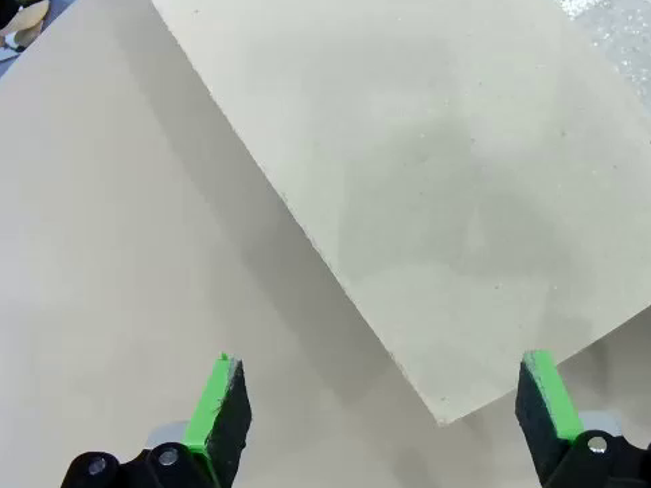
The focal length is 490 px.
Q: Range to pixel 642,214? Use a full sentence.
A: The distance from the camera to pixel 642,214 is 13.1 centimetres.
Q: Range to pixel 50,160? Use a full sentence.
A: The distance from the camera to pixel 50,160 is 29.8 centimetres.
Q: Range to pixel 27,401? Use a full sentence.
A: The distance from the camera to pixel 27,401 is 29.2 centimetres.
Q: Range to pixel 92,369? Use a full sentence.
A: The distance from the camera to pixel 92,369 is 28.0 centimetres.
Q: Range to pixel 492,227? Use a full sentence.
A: The distance from the camera to pixel 492,227 is 15.7 centimetres.
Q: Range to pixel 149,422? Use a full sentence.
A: The distance from the camera to pixel 149,422 is 26.8 centimetres.
